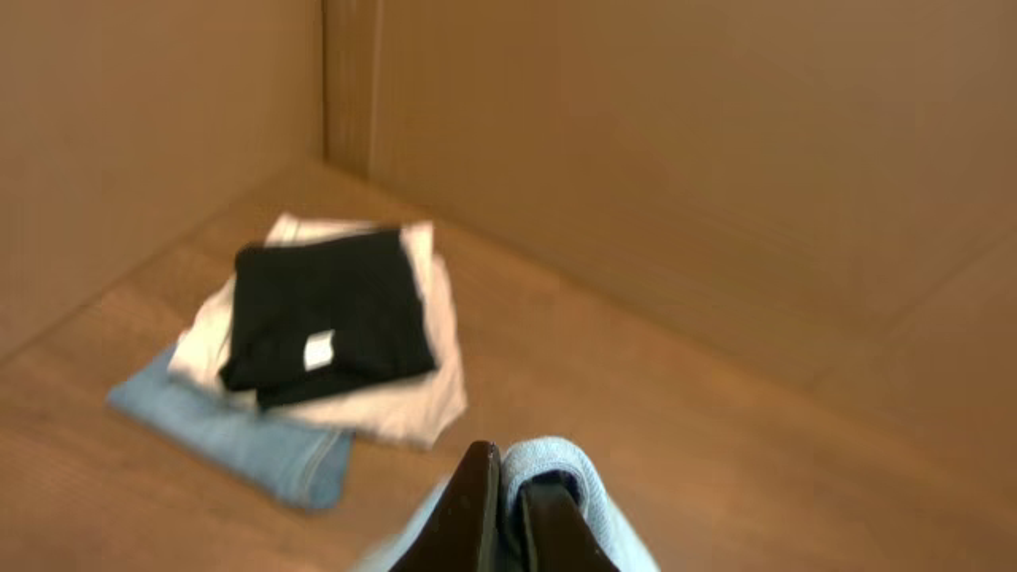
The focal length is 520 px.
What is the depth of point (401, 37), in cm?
71.6
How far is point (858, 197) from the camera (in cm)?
61.1
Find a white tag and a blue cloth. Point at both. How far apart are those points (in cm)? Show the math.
White tag: at (320, 340), depth: about 52.7 cm
Blue cloth: at (283, 453), depth: about 52.8 cm
Offset in the image plane: about 12.3 cm
Depth offset = 52.8 - 52.7 = 0.1 cm
Distance = sqrt(offset in the image plane^2 + depth offset^2) = sqrt(12.3^2 + 0.1^2) = 12.3 cm
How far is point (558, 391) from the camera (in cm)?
70.5
